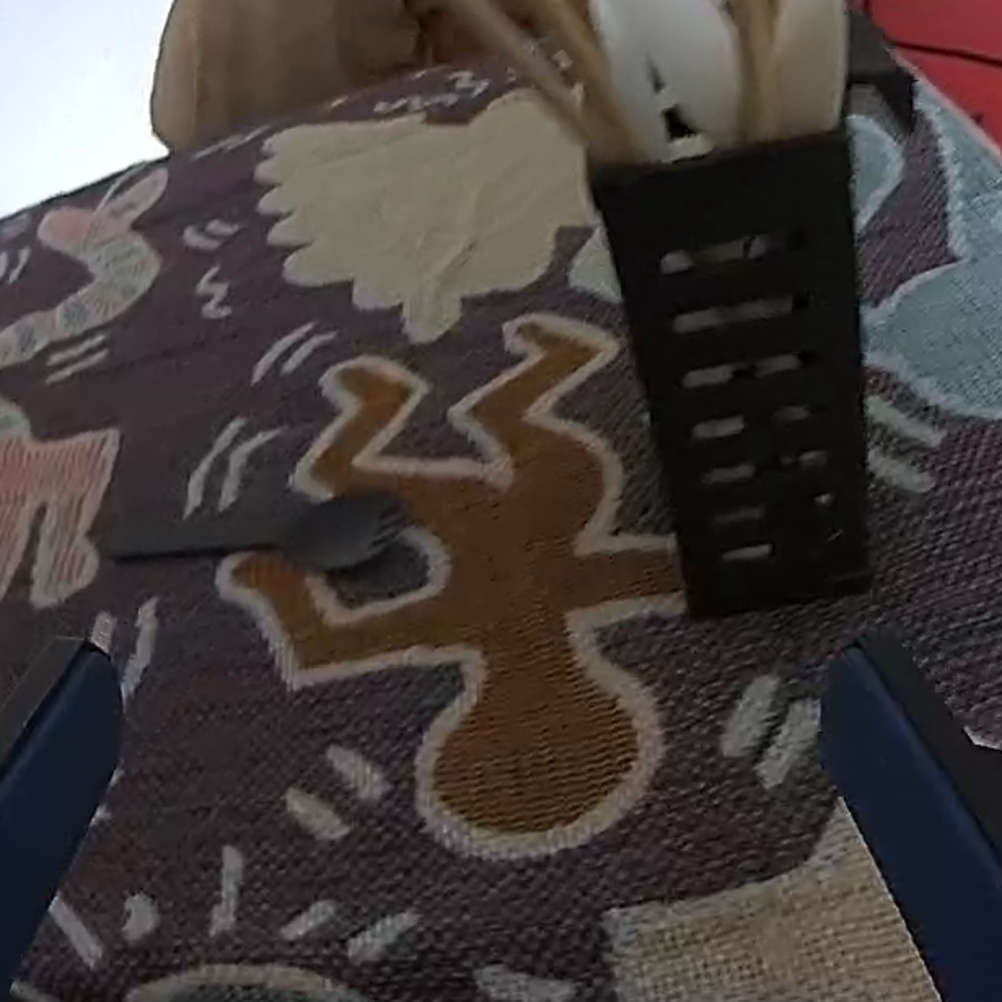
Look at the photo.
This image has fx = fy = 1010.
In this image, the depth of the patterned woven blanket @ (474, 997) is roughly 17.0 cm.
A grasp on the black utensil holder @ (738, 269) requires a jaw opening of about 4.2 cm.
Measured from the camera, the black utensil holder @ (738, 269) is 16.6 cm away.
